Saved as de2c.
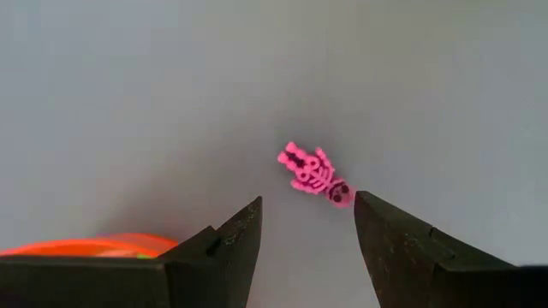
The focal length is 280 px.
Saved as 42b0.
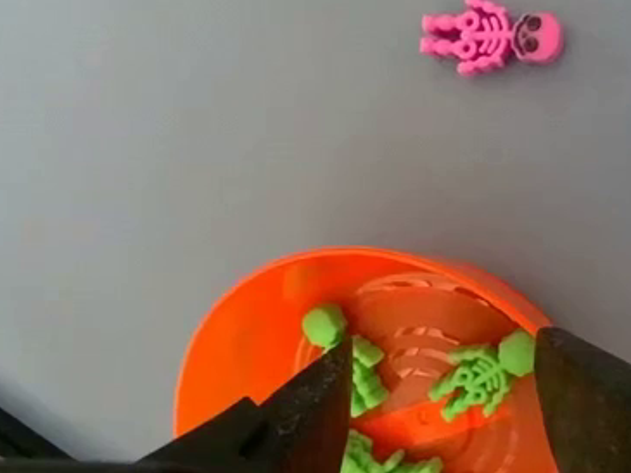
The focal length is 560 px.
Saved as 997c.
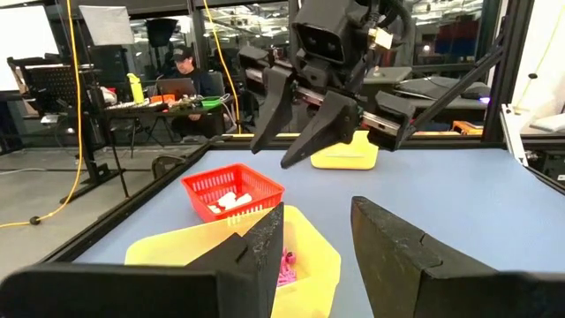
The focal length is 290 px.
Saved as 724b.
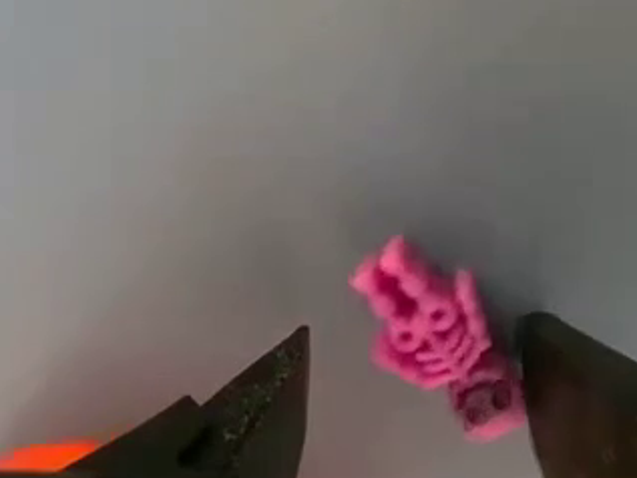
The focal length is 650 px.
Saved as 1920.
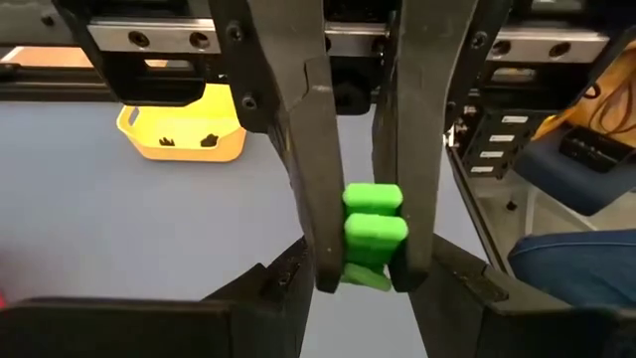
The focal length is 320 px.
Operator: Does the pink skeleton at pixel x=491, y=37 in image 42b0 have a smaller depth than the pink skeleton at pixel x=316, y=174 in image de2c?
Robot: No.
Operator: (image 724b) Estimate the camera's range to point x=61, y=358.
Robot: About 13.0 cm.
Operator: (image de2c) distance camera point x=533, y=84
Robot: About 11.9 cm.
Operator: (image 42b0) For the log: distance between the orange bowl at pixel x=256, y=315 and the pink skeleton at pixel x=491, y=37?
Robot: About 9.9 cm.
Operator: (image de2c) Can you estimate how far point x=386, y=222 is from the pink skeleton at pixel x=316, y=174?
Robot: About 4.0 cm.
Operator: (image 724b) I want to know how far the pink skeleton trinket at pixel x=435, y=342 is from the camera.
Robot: About 10.3 cm.
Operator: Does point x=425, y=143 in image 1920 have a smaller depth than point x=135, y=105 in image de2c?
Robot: Yes.
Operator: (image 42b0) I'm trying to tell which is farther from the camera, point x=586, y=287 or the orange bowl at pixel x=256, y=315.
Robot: The orange bowl at pixel x=256, y=315.
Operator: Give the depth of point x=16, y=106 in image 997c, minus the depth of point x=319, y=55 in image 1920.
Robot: 341.2 cm.
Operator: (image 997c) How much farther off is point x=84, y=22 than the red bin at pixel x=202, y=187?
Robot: About 244.8 cm.
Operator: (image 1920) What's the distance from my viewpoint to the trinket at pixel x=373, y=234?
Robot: About 6.0 cm.
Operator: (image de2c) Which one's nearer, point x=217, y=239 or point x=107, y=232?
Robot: Point x=217, y=239.
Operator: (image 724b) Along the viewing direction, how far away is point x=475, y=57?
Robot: About 9.9 cm.
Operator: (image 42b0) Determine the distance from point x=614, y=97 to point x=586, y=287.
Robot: About 5.0 cm.
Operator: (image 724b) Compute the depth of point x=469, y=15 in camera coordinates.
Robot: About 9.7 cm.
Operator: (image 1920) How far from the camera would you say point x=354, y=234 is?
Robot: About 6.0 cm.
